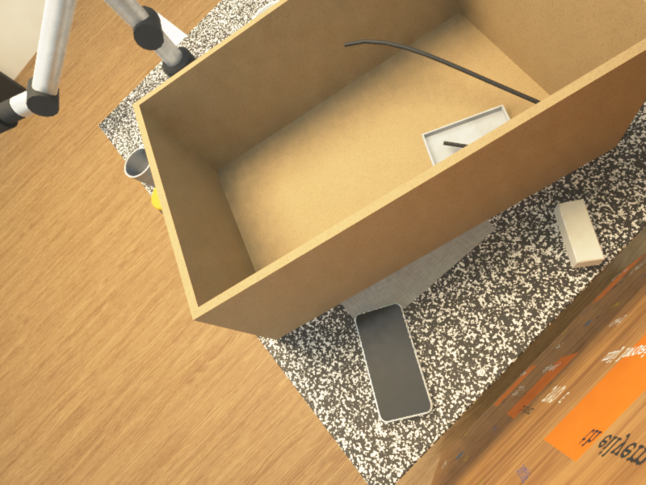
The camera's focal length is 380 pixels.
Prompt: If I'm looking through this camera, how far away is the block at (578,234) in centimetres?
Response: 51.0 cm

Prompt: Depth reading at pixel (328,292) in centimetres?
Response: 55.3 cm

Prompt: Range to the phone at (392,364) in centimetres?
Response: 55.2 cm

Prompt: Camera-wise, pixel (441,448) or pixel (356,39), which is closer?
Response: pixel (356,39)

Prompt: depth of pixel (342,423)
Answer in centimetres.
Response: 55.8 cm

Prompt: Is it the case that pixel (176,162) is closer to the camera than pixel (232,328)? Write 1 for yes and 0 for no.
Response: 0

